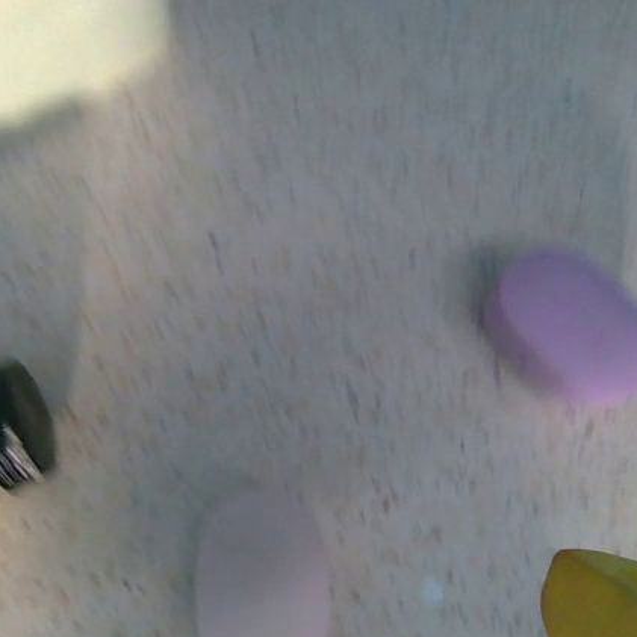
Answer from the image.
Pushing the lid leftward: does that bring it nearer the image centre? no
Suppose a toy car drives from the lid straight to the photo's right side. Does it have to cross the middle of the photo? yes
